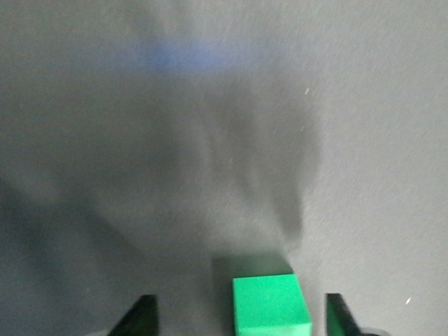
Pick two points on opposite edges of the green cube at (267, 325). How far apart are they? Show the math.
True size ≈ 3.4 cm
Edges: (235, 327), (311, 323)
Apparent size = √((311 - 235)² + (327 - 323)²) = 76 px
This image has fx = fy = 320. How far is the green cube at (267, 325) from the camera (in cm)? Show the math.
Distance = focal length × true size / apparent size = 320 × 3.4 / 76 = 14.3 cm
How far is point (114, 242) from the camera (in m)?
0.15
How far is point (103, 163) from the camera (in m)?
0.13
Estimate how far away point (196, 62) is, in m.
0.12
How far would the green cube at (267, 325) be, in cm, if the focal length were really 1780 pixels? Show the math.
Distance = focal length × true size / apparent size = 1780 × 3.4 / 76 = 79.6 cm
